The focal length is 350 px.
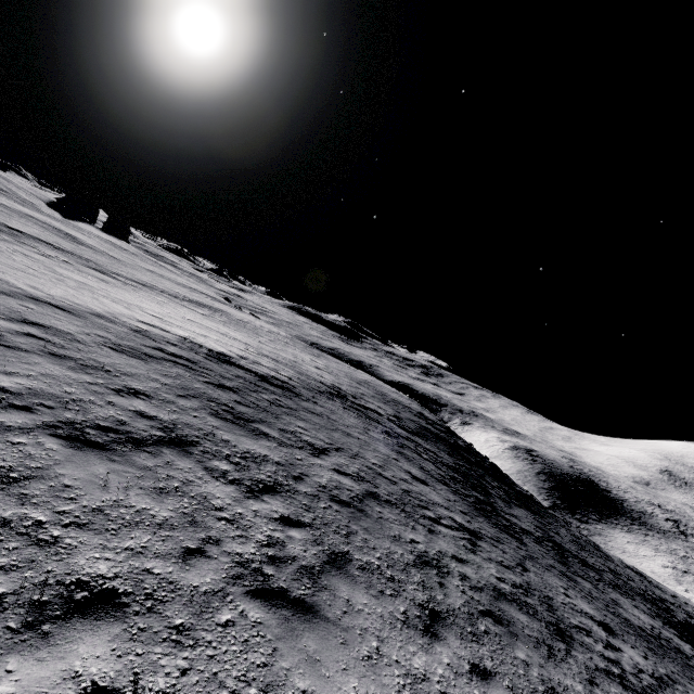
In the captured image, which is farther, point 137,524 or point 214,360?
point 214,360

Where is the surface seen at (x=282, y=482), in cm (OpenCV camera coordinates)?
(-155, 325, 834)

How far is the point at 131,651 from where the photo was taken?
11.4 ft

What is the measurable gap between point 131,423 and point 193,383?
162 inches

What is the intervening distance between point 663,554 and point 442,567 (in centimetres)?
8834

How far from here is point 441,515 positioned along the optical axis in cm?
1274

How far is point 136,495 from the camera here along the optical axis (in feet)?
18.0

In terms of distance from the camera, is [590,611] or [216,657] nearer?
[216,657]

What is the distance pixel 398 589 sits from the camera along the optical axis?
6.85m

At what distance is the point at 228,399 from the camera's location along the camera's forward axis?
11.7 meters

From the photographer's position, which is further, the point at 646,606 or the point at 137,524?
the point at 646,606

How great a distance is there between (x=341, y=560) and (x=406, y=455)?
11873mm

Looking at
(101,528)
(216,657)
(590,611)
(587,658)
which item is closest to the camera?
(216,657)

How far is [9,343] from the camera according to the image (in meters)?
8.06

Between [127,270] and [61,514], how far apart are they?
116 ft

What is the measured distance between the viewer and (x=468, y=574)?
9.39 meters

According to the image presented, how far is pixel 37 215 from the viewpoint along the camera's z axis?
38.9 metres

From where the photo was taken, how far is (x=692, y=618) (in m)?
25.7

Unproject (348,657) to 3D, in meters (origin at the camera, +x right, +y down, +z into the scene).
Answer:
(0.02, 4.22, 4.72)

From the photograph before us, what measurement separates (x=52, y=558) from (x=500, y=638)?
8.30m

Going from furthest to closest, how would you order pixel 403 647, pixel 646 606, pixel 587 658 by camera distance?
1. pixel 646 606
2. pixel 587 658
3. pixel 403 647

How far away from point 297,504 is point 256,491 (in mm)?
1004

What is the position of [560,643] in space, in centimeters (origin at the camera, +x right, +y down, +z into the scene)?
(546, 761, 890)
